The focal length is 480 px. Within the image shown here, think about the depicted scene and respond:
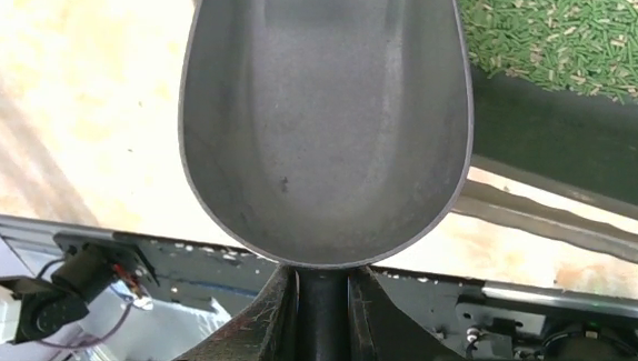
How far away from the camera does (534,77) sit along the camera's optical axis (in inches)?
9.79

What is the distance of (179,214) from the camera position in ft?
1.711

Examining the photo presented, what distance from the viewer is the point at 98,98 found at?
46.5cm

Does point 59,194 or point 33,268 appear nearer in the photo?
point 59,194

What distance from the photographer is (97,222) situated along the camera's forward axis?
637 mm

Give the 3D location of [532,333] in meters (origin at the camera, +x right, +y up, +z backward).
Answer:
(0.164, -0.117, -0.354)

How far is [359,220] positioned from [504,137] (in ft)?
0.411

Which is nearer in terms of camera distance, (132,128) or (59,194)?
(132,128)

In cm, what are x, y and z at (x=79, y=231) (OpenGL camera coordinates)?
(-33.0, -7.1, -67.5)

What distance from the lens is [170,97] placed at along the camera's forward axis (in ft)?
1.355

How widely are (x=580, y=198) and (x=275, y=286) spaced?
0.157 meters

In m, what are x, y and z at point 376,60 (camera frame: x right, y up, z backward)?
(0.018, 0.038, -0.153)

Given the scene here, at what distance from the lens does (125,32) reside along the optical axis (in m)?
0.393

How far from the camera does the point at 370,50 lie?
15.3 centimetres

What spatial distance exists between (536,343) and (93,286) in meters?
0.548

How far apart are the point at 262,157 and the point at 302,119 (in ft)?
0.056

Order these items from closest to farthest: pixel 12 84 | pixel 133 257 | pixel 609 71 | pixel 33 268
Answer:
pixel 609 71
pixel 12 84
pixel 133 257
pixel 33 268

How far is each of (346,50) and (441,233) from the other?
231 millimetres

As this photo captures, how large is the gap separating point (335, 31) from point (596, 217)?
0.472 feet

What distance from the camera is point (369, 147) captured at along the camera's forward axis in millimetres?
150

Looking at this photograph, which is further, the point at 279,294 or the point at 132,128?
the point at 132,128

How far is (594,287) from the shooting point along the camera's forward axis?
314 millimetres

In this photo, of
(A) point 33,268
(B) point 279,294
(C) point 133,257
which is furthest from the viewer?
(A) point 33,268
